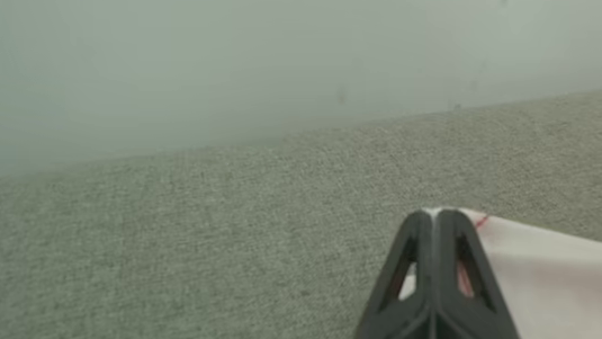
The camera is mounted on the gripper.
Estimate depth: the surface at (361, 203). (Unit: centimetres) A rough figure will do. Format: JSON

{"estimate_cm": 16}

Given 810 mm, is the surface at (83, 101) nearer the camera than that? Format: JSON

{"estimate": true}

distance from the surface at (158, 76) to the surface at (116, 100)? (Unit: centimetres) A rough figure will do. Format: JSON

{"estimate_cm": 3}

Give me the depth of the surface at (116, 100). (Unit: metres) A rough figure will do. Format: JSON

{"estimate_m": 0.35}

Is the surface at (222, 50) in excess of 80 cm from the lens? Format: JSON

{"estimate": false}

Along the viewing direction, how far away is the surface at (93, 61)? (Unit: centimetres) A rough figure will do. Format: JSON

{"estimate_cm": 33}

